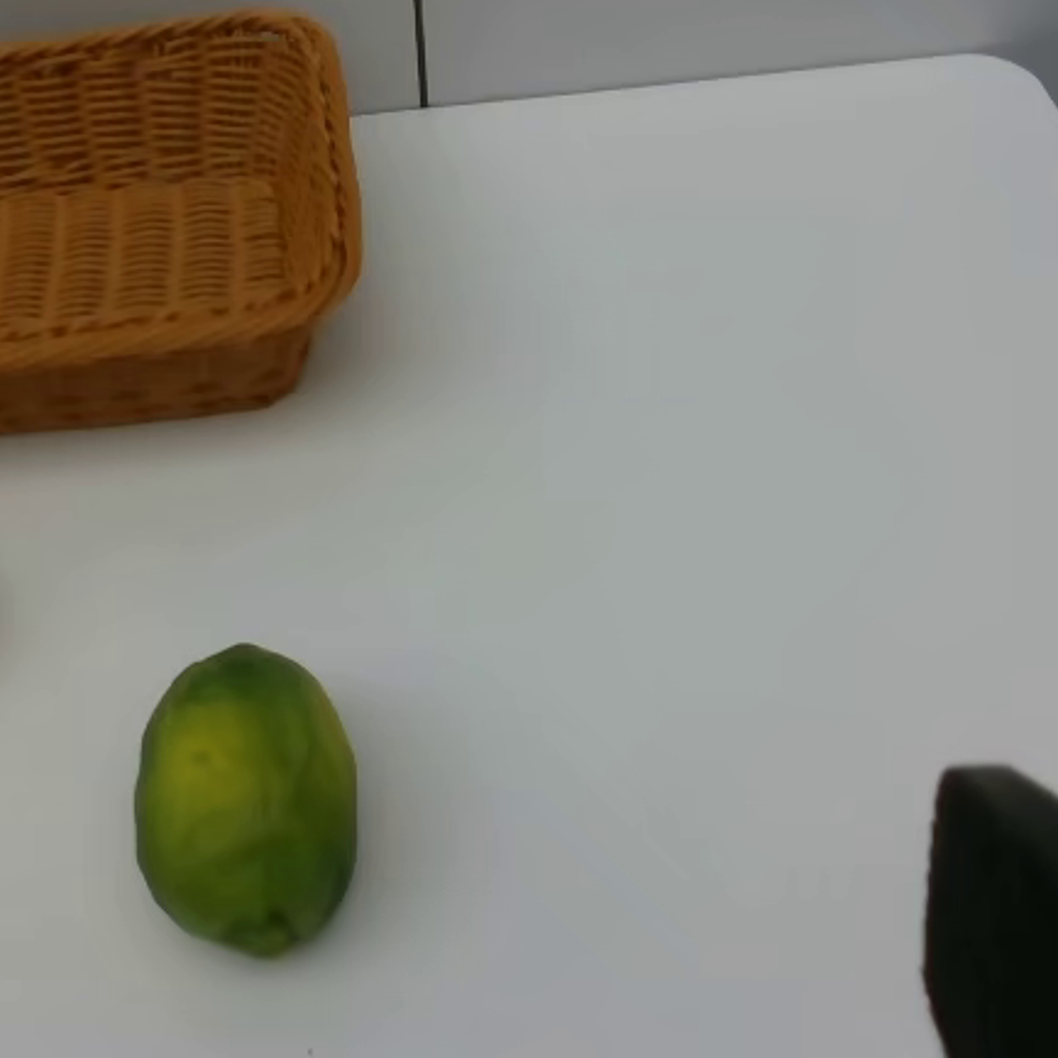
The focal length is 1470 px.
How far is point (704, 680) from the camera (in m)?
0.45
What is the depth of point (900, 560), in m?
0.47
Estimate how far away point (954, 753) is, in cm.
42.5
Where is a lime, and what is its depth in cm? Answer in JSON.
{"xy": [250, 792], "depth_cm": 36.9}
